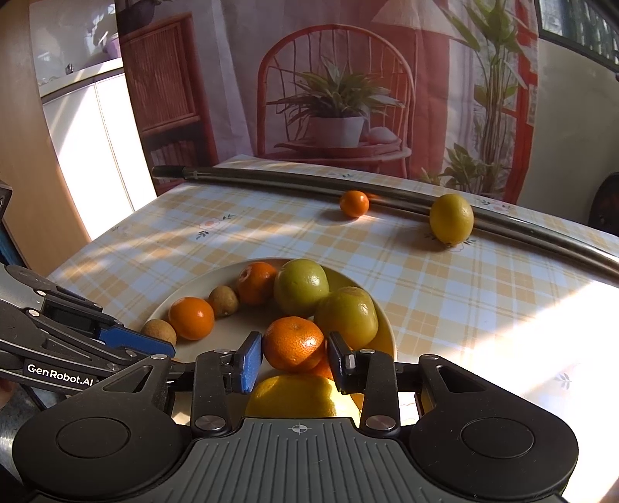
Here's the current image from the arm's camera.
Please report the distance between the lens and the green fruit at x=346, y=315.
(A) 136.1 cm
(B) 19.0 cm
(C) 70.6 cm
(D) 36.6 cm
(B)
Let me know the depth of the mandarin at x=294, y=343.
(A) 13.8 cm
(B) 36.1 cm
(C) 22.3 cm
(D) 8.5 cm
(A)
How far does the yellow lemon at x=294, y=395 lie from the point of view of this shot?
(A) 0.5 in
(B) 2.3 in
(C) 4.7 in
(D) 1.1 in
(C)
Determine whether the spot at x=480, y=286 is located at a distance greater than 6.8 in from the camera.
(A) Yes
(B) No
(A)
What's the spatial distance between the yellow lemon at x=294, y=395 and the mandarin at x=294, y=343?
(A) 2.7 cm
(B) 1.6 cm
(A)
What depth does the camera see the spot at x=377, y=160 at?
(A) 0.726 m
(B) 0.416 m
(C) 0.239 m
(A)
